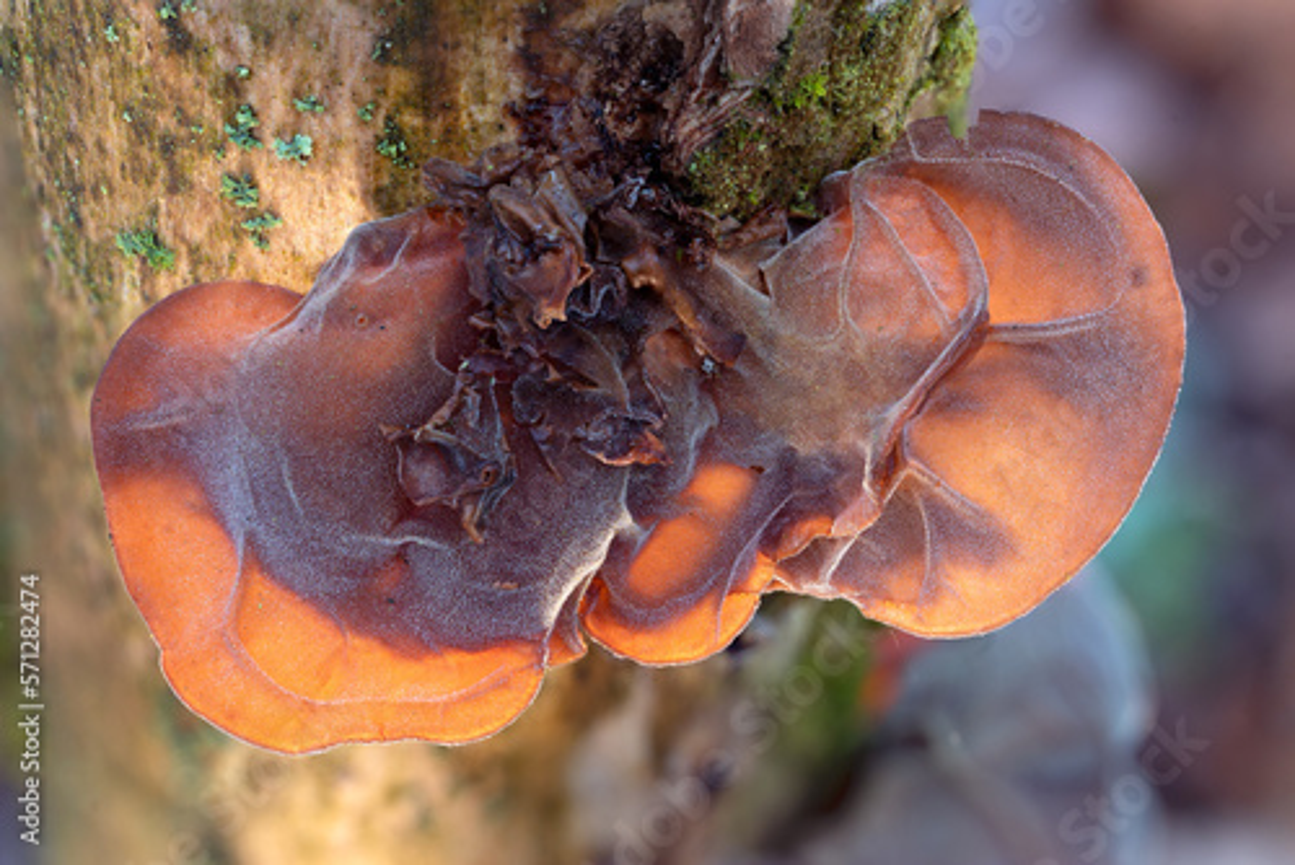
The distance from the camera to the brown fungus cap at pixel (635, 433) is 10.7 centimeters.
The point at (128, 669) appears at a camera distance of 14.6 centimeters.
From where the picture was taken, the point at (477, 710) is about 11.5 centimeters away.
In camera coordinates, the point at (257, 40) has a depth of 11.0 centimeters.
